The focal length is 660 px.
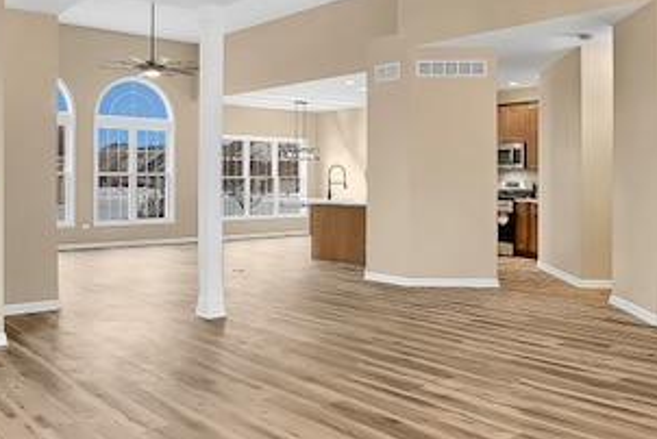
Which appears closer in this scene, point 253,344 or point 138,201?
point 253,344

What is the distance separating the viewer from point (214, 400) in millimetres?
3693

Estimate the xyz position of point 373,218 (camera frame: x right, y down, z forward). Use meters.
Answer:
(0.53, -0.03, 7.90)

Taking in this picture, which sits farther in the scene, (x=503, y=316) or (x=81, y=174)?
(x=81, y=174)

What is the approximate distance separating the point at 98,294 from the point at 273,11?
5.14m

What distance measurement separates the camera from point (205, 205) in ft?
19.4

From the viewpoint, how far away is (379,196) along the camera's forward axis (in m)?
7.76

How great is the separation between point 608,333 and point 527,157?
6027mm

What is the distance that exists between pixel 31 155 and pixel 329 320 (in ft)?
10.6

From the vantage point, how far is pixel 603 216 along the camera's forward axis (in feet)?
24.4

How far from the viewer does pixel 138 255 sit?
10.4m

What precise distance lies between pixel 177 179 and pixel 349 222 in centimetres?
443

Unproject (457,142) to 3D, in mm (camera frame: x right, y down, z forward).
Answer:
(1444, -876, 7299)

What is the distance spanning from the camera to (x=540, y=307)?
20.6 feet

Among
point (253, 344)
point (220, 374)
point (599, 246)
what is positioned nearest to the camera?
point (220, 374)

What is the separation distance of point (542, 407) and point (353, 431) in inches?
42.3

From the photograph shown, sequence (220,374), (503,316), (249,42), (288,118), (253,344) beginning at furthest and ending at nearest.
(288,118) > (249,42) > (503,316) > (253,344) > (220,374)

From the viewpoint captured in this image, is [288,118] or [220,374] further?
[288,118]

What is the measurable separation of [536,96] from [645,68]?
5.29m

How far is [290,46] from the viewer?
1002 centimetres

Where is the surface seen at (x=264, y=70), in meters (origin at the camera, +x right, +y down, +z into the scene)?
(-1.06, -2.48, 10.67)

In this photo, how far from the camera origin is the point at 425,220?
7.35 m

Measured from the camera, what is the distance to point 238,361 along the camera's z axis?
14.6ft
